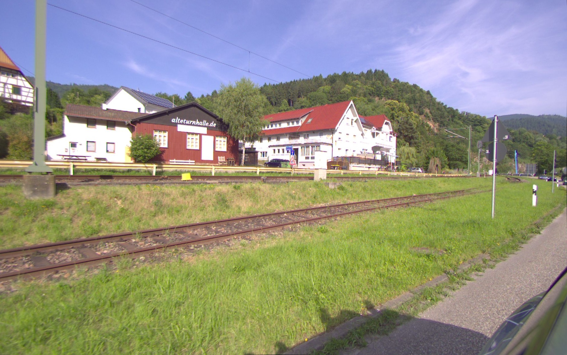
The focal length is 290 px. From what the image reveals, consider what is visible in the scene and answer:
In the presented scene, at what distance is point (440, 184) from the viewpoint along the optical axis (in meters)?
28.5

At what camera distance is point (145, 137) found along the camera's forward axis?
32.0 metres

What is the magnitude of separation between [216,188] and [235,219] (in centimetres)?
244

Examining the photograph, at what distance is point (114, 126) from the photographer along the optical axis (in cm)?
3603

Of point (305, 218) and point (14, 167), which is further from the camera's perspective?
point (14, 167)

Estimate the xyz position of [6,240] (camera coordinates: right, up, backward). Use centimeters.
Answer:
(-526, -123, -566)

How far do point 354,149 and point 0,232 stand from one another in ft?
165

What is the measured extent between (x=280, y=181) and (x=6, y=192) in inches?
390

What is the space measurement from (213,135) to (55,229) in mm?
32787

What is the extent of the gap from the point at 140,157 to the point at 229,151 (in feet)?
37.8

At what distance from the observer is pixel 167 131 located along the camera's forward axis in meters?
35.2

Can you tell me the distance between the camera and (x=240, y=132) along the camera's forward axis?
34655mm

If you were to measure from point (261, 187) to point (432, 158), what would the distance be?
232 feet

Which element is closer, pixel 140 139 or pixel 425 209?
pixel 425 209

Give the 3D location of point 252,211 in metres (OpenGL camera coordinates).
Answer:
(-0.92, -1.20, -9.85)

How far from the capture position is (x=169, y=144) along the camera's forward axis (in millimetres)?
35325

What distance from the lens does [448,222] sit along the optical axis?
904 centimetres

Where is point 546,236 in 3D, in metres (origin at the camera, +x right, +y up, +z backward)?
(6.85, -1.55, -7.53)

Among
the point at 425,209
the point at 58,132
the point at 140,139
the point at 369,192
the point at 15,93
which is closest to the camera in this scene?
the point at 425,209

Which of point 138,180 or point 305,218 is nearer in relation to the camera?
point 305,218

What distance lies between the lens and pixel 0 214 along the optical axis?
6.26 metres

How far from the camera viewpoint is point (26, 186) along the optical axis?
7242 mm

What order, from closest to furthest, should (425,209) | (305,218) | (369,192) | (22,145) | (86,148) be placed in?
(305,218) → (425,209) → (369,192) → (22,145) → (86,148)
